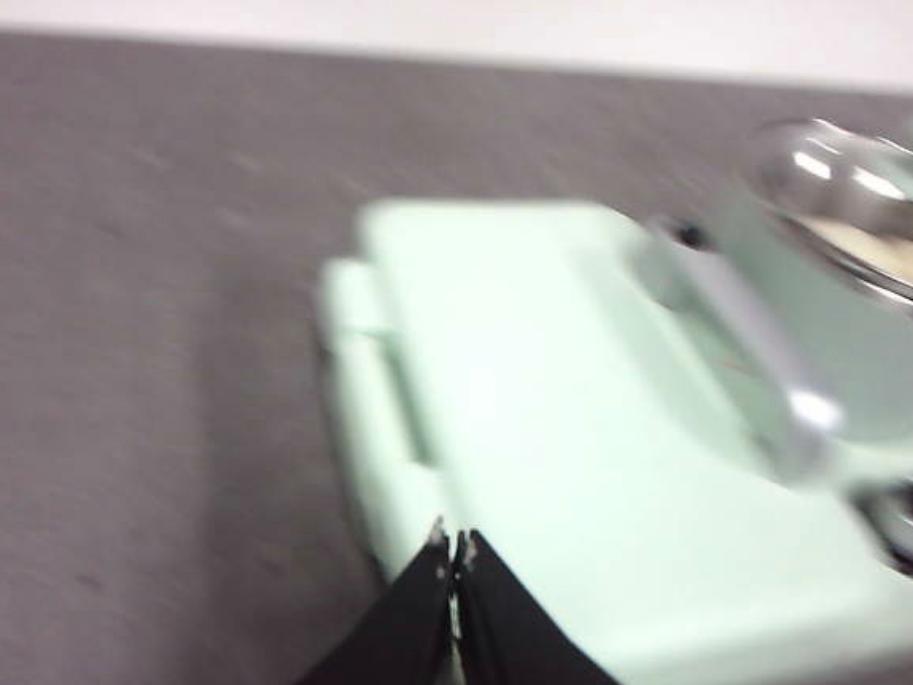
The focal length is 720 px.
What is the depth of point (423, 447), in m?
0.29
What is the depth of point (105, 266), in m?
0.44
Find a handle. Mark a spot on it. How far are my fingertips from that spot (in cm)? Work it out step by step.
Where the fingertips would meet: pixel (461, 555), depth ≈ 12.3 cm
Handle: pixel (778, 390), depth ≈ 29.0 cm
Ahead = object depth - fingertip depth = 29.0 - 12.3 = 16.7 cm
Right of the fingertips ≈ 12.8 cm
Down from the fingertips ≈ -2.6 cm
Total distance = √(ahead² + right² + down²) = √(16.7² + 12.8² + (-2.6)²) = 21.2 cm
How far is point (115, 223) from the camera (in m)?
0.47
